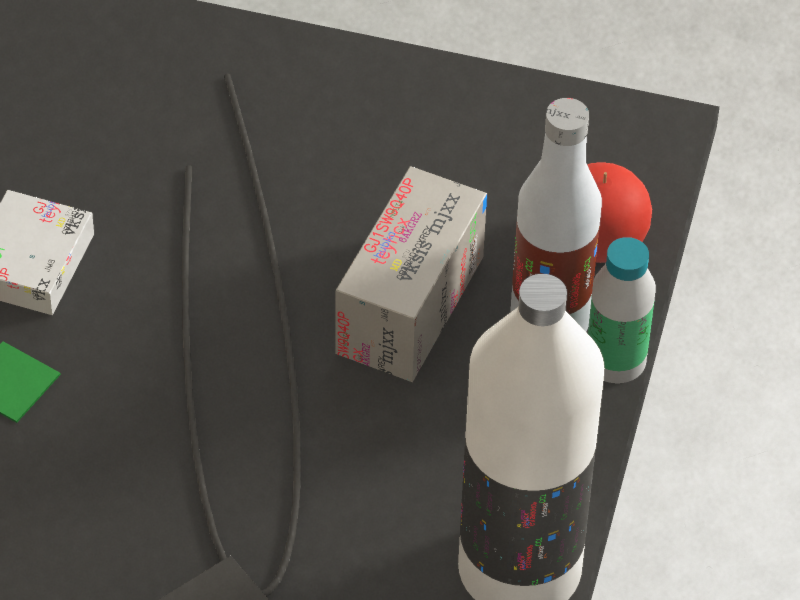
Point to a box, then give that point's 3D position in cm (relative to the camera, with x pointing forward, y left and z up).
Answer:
(410, 273), at (229.4, -0.8, 1.9)

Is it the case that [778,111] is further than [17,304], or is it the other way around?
[778,111]

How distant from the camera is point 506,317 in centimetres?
202.5

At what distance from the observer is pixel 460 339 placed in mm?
2354

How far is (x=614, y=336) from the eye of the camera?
2288 mm

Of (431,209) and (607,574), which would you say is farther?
(607,574)

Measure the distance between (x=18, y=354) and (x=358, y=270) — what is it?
0.867ft

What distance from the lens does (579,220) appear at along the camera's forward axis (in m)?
2.24

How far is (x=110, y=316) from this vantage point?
236.2 cm

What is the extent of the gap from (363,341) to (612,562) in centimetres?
75.1

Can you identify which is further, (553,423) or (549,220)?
(549,220)

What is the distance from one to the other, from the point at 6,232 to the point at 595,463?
48.1 centimetres

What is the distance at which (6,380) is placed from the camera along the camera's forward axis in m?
2.32

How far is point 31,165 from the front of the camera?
2.45 metres

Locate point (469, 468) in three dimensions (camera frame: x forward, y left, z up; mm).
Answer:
(2109, -47, -113)

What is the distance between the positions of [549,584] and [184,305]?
1.240ft

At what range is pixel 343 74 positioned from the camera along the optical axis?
2519 millimetres

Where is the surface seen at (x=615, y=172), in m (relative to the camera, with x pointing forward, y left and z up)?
(2.369, -0.163, 0.096)
